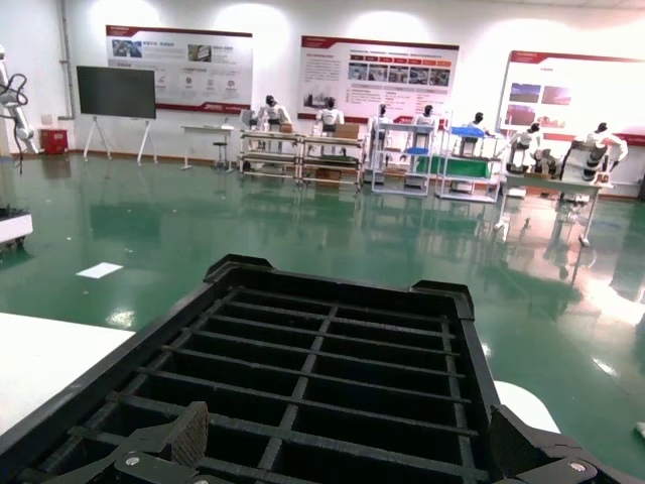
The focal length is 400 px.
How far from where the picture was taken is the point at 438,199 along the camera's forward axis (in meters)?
5.720

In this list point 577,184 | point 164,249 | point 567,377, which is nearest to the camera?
point 567,377

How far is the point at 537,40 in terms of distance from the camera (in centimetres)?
570.9

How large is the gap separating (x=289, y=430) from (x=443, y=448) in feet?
0.405

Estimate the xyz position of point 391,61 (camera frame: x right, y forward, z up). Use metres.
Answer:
(1.018, 5.983, 2.794)

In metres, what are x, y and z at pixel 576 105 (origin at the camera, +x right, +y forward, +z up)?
(3.722, 5.763, 2.054)

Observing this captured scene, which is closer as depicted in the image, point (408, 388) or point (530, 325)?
point (408, 388)

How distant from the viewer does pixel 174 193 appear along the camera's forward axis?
4.916 m

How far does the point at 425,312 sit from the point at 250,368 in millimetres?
247

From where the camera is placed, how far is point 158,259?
2902 mm

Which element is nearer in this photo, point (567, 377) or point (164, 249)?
point (567, 377)

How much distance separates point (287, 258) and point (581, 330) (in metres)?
2.008

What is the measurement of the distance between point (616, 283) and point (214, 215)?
3.678m

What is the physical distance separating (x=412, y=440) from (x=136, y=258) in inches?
115.06

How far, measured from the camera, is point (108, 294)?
231.0 centimetres

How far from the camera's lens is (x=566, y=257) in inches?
143.86

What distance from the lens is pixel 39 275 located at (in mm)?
2482

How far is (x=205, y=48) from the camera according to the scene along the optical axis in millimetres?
6092

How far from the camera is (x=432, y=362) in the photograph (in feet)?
1.363

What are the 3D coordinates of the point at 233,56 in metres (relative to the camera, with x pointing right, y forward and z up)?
(-1.422, 6.119, 2.923)

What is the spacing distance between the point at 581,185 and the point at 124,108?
243.97 inches

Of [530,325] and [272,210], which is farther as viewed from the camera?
[272,210]

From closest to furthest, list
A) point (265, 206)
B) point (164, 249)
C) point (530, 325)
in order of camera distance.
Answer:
point (530, 325) < point (164, 249) < point (265, 206)
